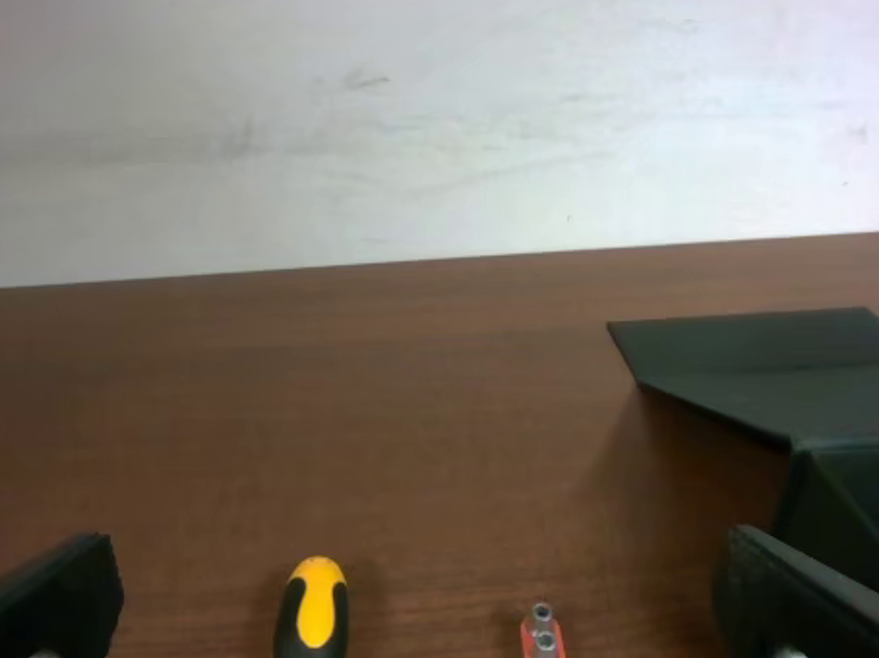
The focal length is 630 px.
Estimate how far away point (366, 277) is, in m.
0.596
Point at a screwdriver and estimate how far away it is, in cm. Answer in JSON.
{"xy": [312, 622], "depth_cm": 24.6}
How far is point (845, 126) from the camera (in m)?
0.573
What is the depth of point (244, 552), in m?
0.316
